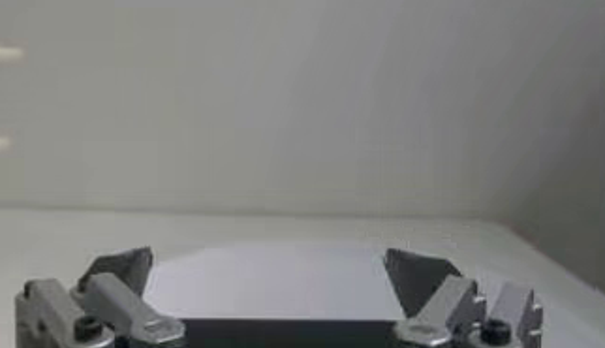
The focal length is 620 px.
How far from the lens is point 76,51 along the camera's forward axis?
67.0cm

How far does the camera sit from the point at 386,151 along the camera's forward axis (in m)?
0.746

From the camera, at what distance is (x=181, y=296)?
0.470 meters

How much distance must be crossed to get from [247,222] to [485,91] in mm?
322

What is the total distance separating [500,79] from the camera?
747mm

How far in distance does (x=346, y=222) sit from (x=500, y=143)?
213 millimetres

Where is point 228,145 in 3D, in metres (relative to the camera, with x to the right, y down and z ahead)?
(-0.088, -0.034, 0.717)

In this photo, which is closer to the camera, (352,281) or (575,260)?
(352,281)

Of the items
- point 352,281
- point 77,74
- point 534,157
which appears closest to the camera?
point 352,281

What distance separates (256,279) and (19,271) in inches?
8.02

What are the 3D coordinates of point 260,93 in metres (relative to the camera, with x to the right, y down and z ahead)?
(-0.050, -0.094, 0.710)

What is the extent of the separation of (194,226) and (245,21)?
0.238 m

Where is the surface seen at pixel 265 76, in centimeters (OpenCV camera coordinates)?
(-4.4, -11.4, 70.6)

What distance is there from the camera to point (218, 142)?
715 mm

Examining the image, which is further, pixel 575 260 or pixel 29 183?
pixel 575 260

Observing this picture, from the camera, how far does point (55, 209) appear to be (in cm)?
69.3

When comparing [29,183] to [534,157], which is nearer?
[29,183]

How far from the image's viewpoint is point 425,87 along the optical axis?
2.414 ft

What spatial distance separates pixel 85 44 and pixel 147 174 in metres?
0.165

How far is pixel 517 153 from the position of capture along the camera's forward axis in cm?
76.9

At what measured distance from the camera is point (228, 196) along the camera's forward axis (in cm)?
73.0

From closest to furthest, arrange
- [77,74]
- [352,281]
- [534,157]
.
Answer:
[352,281] < [77,74] < [534,157]

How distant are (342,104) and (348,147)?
5.2 cm
